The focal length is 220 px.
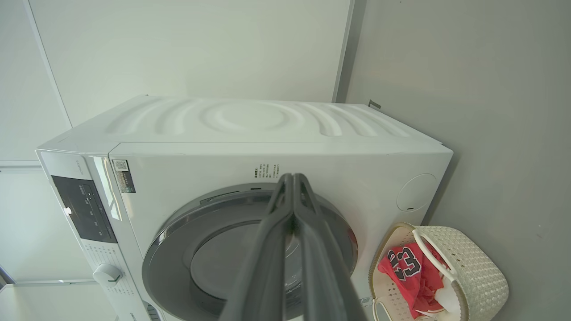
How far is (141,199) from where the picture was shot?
1.057ft

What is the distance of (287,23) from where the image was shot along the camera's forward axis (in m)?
0.73

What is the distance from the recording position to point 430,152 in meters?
0.37

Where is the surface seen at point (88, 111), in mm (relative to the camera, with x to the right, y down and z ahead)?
(-670, -165, 738)

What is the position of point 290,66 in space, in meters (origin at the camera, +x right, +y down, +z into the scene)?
(0.026, -0.332, 0.790)

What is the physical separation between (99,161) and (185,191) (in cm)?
11.8

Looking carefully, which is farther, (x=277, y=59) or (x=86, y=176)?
(x=277, y=59)

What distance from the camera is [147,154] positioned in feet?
0.96

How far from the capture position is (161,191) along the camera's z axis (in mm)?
314

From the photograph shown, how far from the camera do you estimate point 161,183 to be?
310 mm

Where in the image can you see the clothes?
(403,265)

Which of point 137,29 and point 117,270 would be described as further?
point 137,29

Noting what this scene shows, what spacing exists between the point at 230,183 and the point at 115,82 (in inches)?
27.33

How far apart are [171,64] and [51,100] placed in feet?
1.44

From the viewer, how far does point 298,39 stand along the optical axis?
759 millimetres

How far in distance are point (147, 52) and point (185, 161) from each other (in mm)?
604

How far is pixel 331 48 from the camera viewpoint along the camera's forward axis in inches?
31.12
